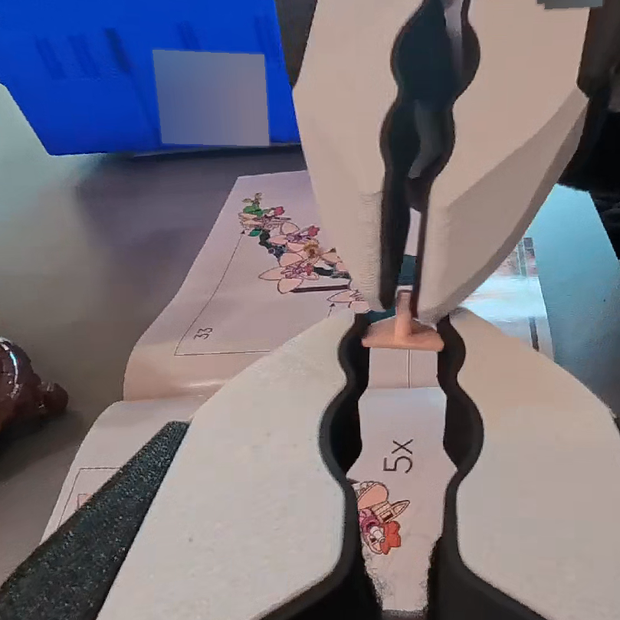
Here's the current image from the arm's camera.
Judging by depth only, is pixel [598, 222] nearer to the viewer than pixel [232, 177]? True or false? True.
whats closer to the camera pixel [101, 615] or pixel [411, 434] Pixel [101, 615].
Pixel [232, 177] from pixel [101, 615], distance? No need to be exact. Around 36 cm.
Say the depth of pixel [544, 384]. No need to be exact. Around 10 cm.
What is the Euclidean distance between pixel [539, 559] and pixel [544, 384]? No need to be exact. Around 4 cm.
